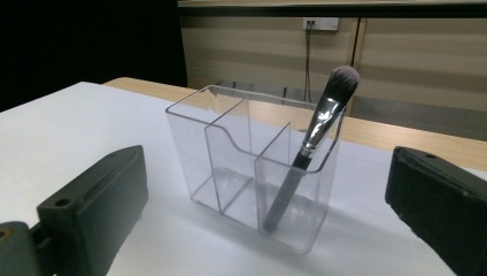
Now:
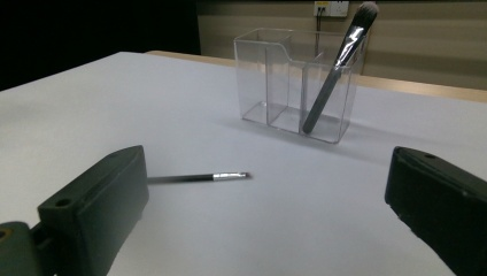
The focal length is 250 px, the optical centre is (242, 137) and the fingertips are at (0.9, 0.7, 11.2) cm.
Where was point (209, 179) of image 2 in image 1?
out of view
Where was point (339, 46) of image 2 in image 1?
[308, 124]
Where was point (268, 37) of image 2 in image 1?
[218, 103]
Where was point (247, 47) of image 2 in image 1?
[183, 124]
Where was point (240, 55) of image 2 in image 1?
[175, 132]
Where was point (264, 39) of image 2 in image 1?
[212, 106]
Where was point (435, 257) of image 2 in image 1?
out of view
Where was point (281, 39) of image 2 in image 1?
[234, 107]
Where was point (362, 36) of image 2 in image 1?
[337, 113]
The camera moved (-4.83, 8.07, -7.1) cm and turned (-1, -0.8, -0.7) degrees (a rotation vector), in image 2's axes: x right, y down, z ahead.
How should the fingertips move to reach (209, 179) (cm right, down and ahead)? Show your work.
Match in image 1: out of view, so can't triangulate
Depth ~ 23.7 cm
Right of the camera = (x - centre x) * depth / focal length = (209 - 242) * 23.7 / 250 = -3.1 cm
Down from the camera = (y - centre y) * depth / focal length = (179 - 137) * 23.7 / 250 = 4.0 cm
From the fingertips = (right, down, depth) - fingertips = (-3.1, 4.0, 23.7) - (0.9, 0.7, 11.2) = (-4.0, 3.3, 12.5) cm
If I closed now, would that point be between the fingertips? no
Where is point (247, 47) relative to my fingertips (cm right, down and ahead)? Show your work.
Match in image 1: (183, 124)
Lens distortion: small
Without the rotation = (183, 124) rotated by (1, 0.8, 0.7) degrees = (187, 119)
Parallax in y = 119 - 47 = 72 px
Pixels from centre = 119 - 137 = -18 px
Depth = (focal length * move down - pixels from centre * move ahead) / parallax = (250 * 8.07 - (-18) * (-7.1)) / 72 = (2017.5 - 127.8) / 72 = 1889.7 / 72 = 26.2 cm
Right of the camera = (x - centre x) * depth / focal length = (247 - 242) * 26.2 / 250 = 0.5 cm
Down from the camera = (y - centre y) * depth / focal length = (47 - 137) * 26.2 / 250 = -9.4 cm
From the fingertips = (right, down, depth) - fingertips = (0.5, -9.4, 26.2) - (0.9, 0.7, 11.2) = (-0.4, -10.1, 15.0) cm
If I closed now, would that point be between the fingertips? no
